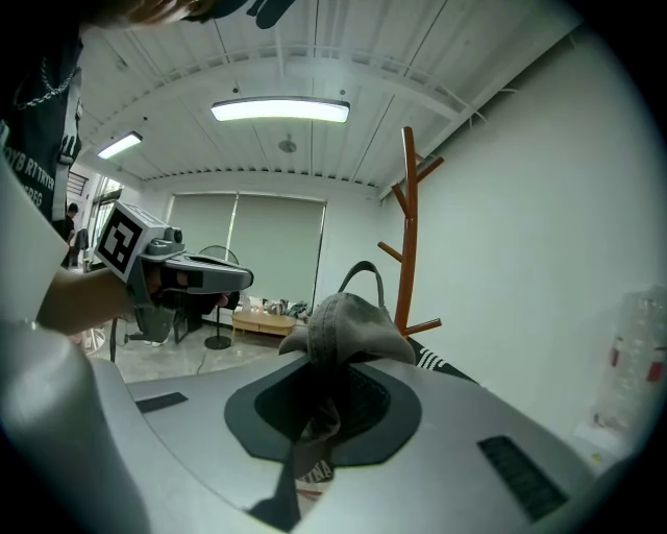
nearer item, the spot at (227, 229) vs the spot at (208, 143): the spot at (208, 143)
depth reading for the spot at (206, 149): 1.71 m
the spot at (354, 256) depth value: 2.77 m
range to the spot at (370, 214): 2.80 m
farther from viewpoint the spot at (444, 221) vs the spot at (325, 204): the spot at (325, 204)
